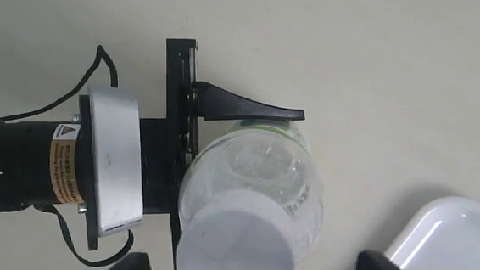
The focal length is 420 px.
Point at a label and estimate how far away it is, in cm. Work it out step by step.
Pixel: (65, 136)
Edge pixels: (64, 124), (67, 203)
Span in pixels = √((67 - 64)² + (203 - 124)²) = 79 px
Actual span ≈ 5.2 cm
Distance from the camera = focal length × actual span / span in pixels = 420 × 5.2 / 79 = 27.6 cm
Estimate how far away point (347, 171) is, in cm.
34.1
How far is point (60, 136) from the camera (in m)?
0.27
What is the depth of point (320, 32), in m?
0.37
